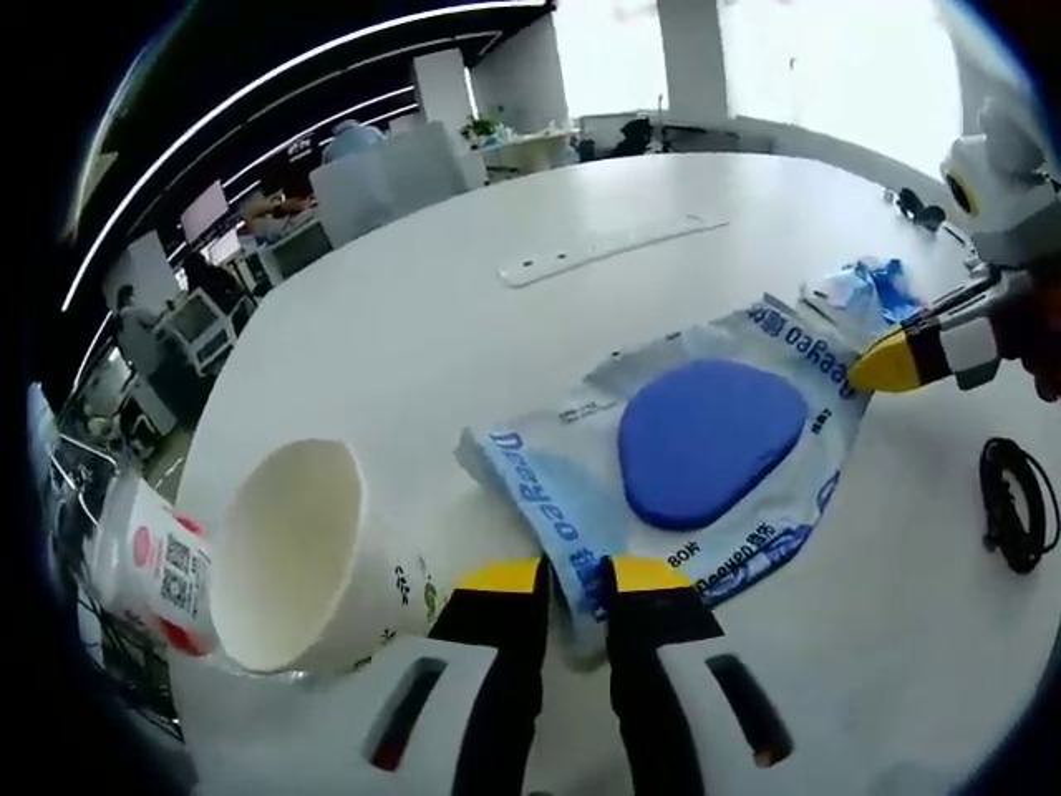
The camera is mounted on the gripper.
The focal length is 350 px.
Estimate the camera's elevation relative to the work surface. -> 14.0 cm
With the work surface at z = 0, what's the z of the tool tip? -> 1.6 cm
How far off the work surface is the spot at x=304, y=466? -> 7.6 cm
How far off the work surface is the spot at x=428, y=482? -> 0.0 cm
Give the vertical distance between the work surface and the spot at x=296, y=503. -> 6.8 cm
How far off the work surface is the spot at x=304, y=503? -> 6.7 cm
